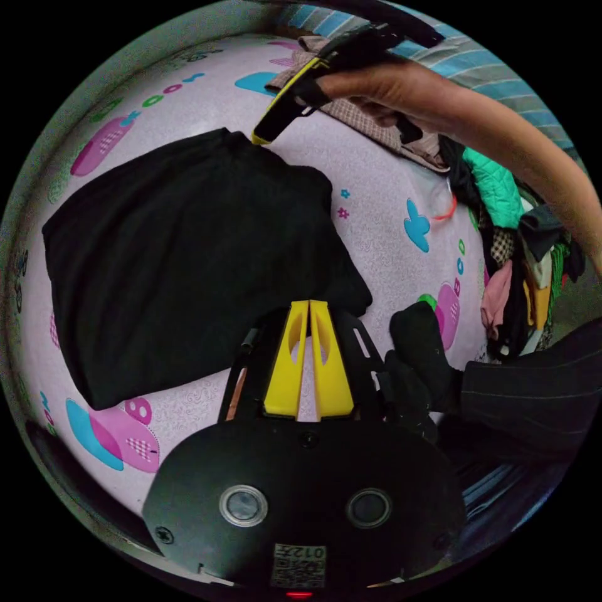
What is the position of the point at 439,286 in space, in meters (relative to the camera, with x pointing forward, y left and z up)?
(0.266, -0.250, 0.037)

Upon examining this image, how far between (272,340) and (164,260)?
126 millimetres

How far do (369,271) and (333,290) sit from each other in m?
0.065

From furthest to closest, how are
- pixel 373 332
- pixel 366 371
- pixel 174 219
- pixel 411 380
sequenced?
pixel 373 332
pixel 411 380
pixel 174 219
pixel 366 371

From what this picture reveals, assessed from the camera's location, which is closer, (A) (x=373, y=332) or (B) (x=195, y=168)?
(B) (x=195, y=168)

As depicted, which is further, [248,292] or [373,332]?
[373,332]

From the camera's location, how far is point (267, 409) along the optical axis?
0.202ft

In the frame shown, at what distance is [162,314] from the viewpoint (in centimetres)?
12.7

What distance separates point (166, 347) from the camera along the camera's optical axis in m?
0.128

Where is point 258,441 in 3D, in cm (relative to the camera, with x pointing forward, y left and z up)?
(4.5, 1.4, -4.3)

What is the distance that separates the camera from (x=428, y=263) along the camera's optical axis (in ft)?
0.824

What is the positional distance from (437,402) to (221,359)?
31.1cm

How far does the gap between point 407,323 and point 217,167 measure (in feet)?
0.943

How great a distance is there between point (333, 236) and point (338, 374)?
14.0 centimetres

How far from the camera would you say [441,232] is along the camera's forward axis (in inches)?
10.63

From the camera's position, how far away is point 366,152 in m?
0.207

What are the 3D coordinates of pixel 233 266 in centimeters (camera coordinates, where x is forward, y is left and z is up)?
(14.5, 6.1, 3.4)

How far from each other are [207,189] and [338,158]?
7.03 inches

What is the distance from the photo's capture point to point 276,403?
0.207ft

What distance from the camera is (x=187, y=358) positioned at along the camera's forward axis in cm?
13.5

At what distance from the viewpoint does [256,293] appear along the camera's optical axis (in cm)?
15.3

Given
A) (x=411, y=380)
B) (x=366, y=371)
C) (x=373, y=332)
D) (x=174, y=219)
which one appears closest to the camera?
(x=366, y=371)
